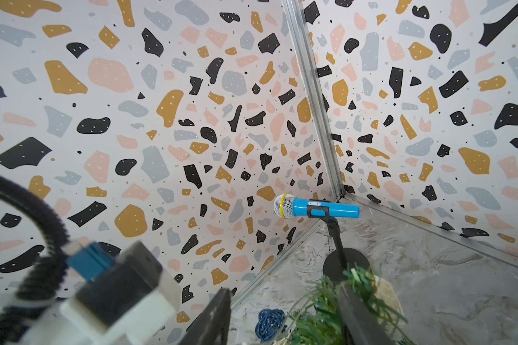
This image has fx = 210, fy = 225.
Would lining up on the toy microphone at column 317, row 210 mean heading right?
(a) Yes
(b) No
a

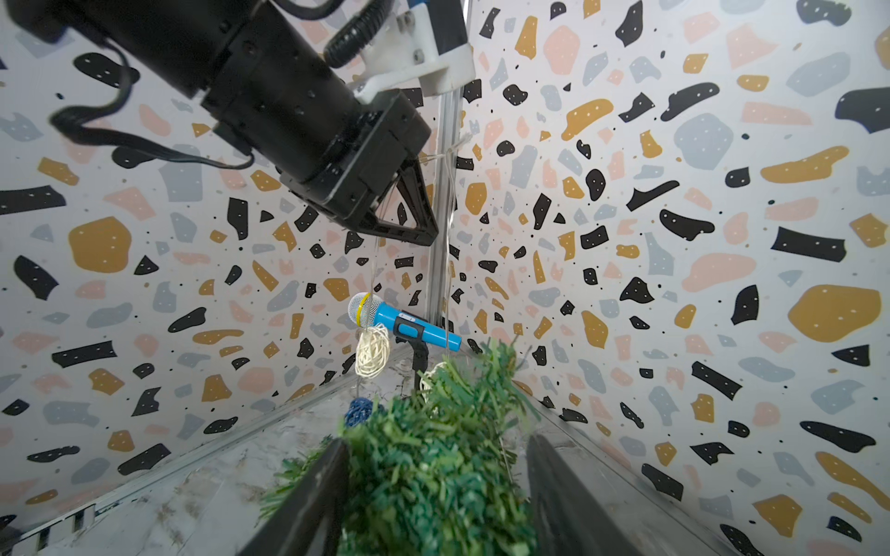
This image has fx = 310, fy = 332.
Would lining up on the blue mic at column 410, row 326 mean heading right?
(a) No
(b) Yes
a

